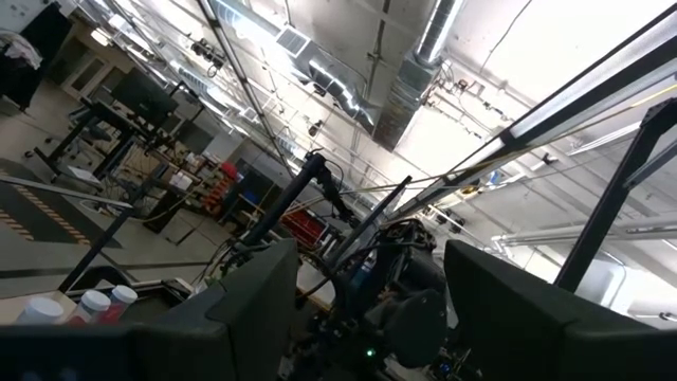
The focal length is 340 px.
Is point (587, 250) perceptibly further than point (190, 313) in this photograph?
Yes

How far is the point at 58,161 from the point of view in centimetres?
297.0

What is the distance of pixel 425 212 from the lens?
4426 mm

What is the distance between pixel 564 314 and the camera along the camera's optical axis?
61 millimetres

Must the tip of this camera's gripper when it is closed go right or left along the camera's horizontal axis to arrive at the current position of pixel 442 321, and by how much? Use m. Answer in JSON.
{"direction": "right", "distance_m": 0.098}

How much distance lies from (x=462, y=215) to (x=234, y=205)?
2.91m

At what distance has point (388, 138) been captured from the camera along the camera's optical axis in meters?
3.56

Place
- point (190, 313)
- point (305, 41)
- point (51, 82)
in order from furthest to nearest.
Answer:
point (51, 82), point (305, 41), point (190, 313)

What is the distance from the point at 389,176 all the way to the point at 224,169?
85.17 inches

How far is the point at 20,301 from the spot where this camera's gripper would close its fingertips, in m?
0.45

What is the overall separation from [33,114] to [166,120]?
1479mm

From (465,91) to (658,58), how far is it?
1.49m

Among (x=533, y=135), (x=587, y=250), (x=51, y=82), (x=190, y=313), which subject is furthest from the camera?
(x=51, y=82)

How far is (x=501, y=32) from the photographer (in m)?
2.04

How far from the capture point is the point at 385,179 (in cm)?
474.1

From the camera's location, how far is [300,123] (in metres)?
4.54

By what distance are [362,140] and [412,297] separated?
432.2 centimetres

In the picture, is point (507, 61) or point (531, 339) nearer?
point (531, 339)

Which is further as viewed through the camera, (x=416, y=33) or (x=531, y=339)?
(x=416, y=33)

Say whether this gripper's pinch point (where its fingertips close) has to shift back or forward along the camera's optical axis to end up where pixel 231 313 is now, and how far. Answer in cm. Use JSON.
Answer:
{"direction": "back", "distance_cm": 4.9}

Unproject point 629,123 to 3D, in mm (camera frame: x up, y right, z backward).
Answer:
(430, 1768, -2077)

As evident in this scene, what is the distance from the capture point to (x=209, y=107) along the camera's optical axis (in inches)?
173.42

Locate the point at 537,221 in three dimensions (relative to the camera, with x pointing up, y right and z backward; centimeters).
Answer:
(-29.9, 207.0, -359.0)

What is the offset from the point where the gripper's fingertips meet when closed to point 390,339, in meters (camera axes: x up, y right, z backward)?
(-0.131, 0.040, -0.241)

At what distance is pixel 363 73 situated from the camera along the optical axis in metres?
3.33

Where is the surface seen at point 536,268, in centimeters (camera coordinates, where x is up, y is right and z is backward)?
(-83.2, 217.1, -378.1)

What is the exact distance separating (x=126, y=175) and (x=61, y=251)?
165.4 centimetres
